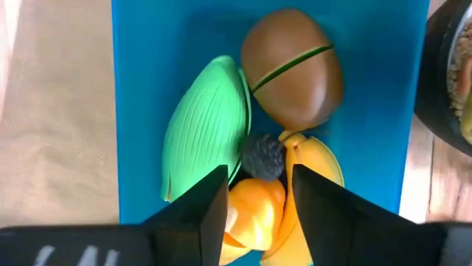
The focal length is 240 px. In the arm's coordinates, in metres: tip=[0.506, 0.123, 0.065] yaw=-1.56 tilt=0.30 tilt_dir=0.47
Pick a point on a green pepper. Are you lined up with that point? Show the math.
Green pepper: pixel (207, 128)
Going straight down, the gripper lands at: (266, 163)
Offset right in the image ≈ -0.031 m
Offset up in the image ≈ 0.018 m
Image right, in the arm's axes = (cos(yaw), sin(yaw)) = (cos(-1.56), sin(-1.56)) = (0.011, -1.000)
Image up, in the arm's axes = (-sin(yaw), cos(yaw)) = (1.000, 0.011)
Move = offset right × image right + offset up × image up = -0.031 × (0.011, -1.000) + 0.018 × (1.000, 0.011) = (0.018, 0.031) m
New position = tip + move = (0.506, 0.123) + (0.018, 0.031) = (0.524, 0.154) m
Length of the move = √(0.018² + 0.031²) = 0.036 m
Lined up (within 0.02 m)? 0.036 ≥ 0.02, so no
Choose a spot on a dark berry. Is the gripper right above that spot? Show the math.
Dark berry: pixel (263, 157)
Going straight down, the gripper lands at: (266, 163)
Offset right in the image ≈ -0.001 m
Offset up in the image ≈ 0.003 m
Image right, in the arm's axes = (cos(yaw), sin(yaw)) = (cos(-1.56), sin(-1.56)) = (0.011, -1.000)
Image up, in the arm's axes = (-sin(yaw), cos(yaw)) = (1.000, 0.011)
Move = offset right × image right + offset up × image up = -0.001 × (0.011, -1.000) + 0.003 × (1.000, 0.011) = (0.003, 0.001) m
New position = tip + move = (0.506, 0.123) + (0.003, 0.001) = (0.509, 0.124) m
Length of the move = √(0.003² + 0.001²) = 0.003 m
Lined up (within 0.02 m)? 0.003 < 0.02, so yes
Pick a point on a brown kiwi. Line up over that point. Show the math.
Brown kiwi: pixel (293, 77)
Going straight down, the gripper lands at: (266, 163)
Offset right in the image ≈ 0.013 m
Offset up in the image ≈ 0.046 m
Image right, in the arm's axes = (cos(yaw), sin(yaw)) = (cos(-1.56), sin(-1.56)) = (0.011, -1.000)
Image up, in the arm's axes = (-sin(yaw), cos(yaw)) = (1.000, 0.011)
Move = offset right × image right + offset up × image up = 0.013 × (0.011, -1.000) + 0.046 × (1.000, 0.011) = (0.046, -0.012) m
New position = tip + move = (0.506, 0.123) + (0.046, -0.012) = (0.552, 0.111) m
Length of the move = √(0.046² + (-0.012)²) = 0.048 m
Lined up to begin with (within 0.02 m)? 0.048 ≥ 0.02, so no
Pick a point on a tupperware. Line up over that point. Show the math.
Tupperware: pixel (133, 89)
Going straight down, the gripper lands at: (266, 163)
Offset right in the image ≈ -0.100 m
Offset up in the image ≈ 0.044 m
Image right, in the arm's axes = (cos(yaw), sin(yaw)) = (cos(-1.56), sin(-1.56)) = (0.011, -1.000)
Image up, in the arm's axes = (-sin(yaw), cos(yaw)) = (1.000, 0.011)
Move = offset right × image right + offset up × image up = -0.100 × (0.011, -1.000) + 0.044 × (1.000, 0.011) = (0.043, 0.100) m
New position = tip + move = (0.506, 0.123) + (0.043, 0.100) = (0.549, 0.223) m
Length of the move = √(0.043² + 0.100²) = 0.109 m
Lined up to begin with (within 0.02 m)? 0.109 ≥ 0.02, so no
